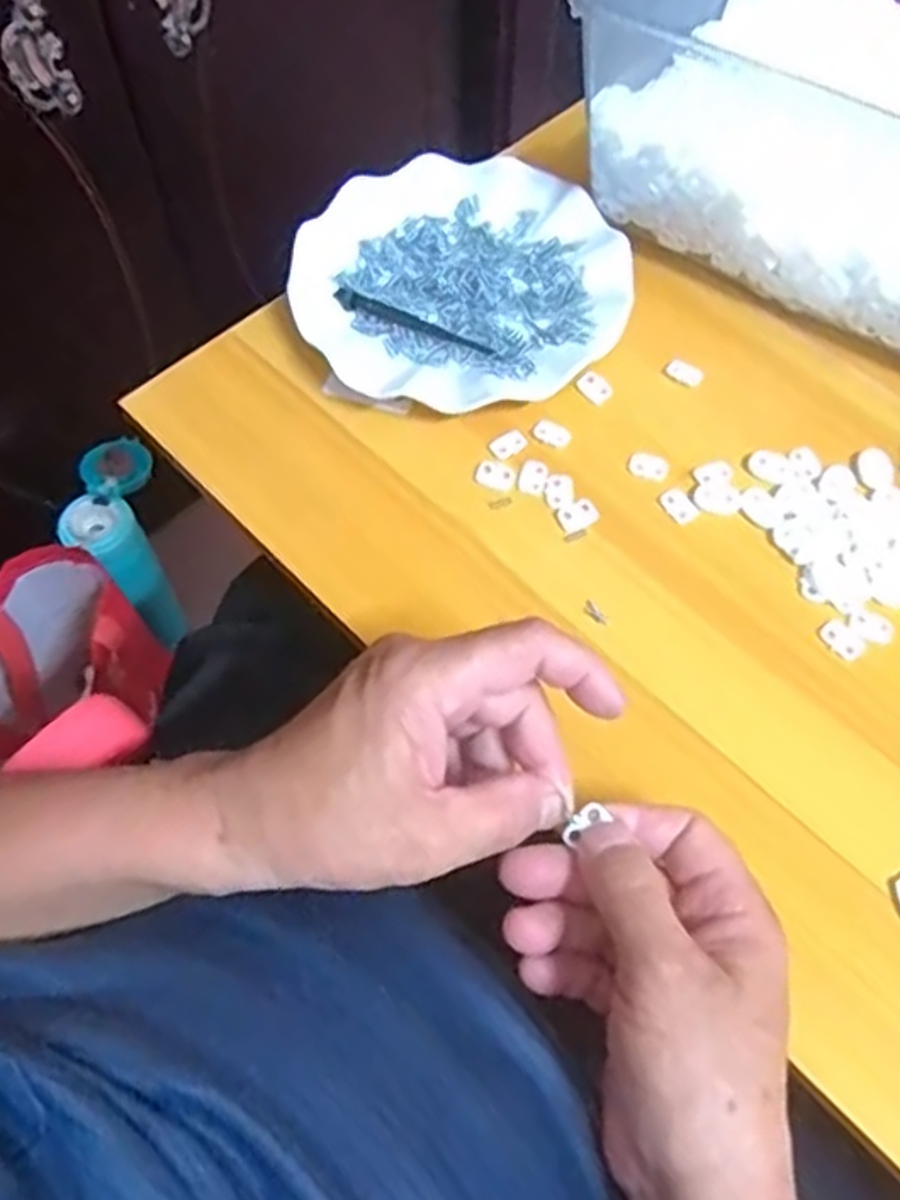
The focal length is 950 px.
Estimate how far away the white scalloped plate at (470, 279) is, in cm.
53.2
